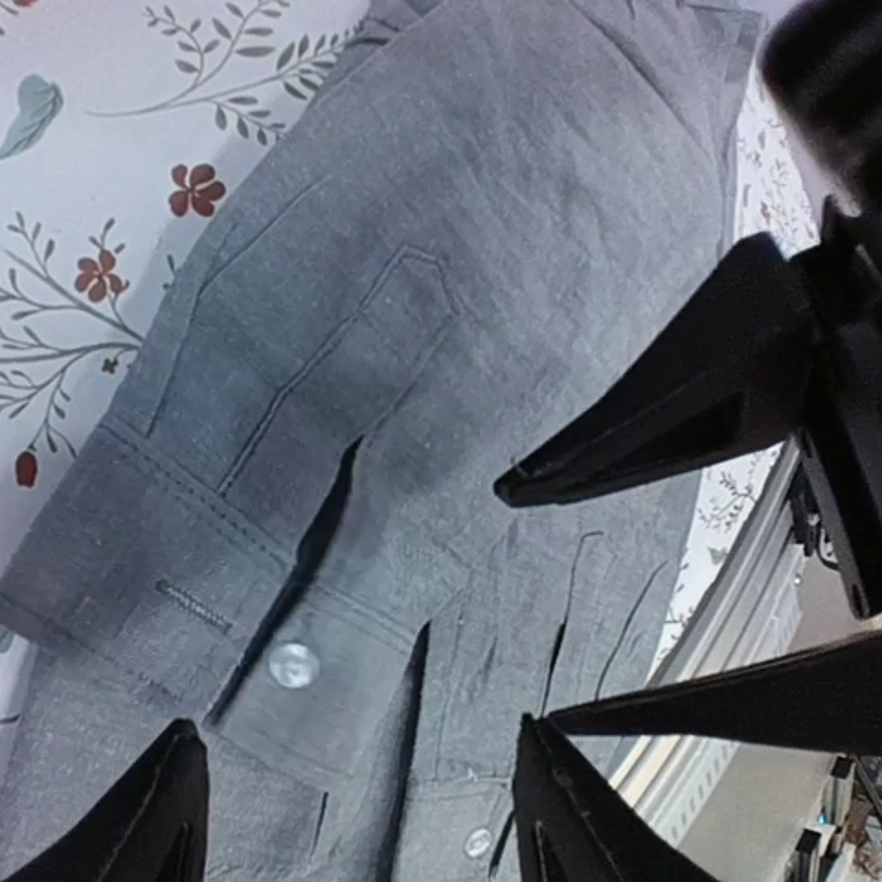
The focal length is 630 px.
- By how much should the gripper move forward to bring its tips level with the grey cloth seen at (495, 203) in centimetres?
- 15 centimeters
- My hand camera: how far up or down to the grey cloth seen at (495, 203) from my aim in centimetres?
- up by 7 centimeters
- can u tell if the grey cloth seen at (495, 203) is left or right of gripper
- right
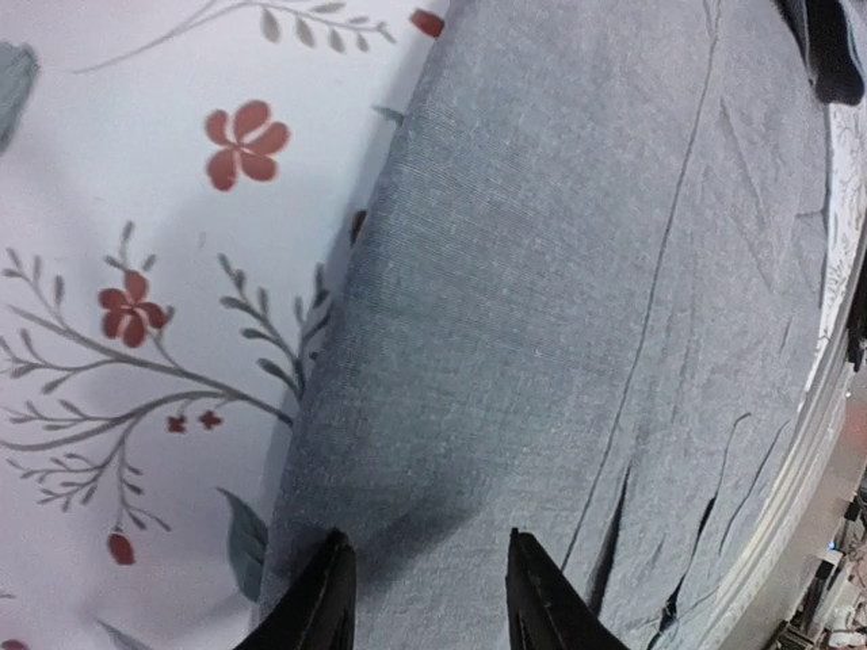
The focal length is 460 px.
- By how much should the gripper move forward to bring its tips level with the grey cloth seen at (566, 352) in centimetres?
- 4 centimeters
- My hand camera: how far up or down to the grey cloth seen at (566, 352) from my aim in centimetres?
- up by 3 centimeters
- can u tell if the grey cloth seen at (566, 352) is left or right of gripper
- right
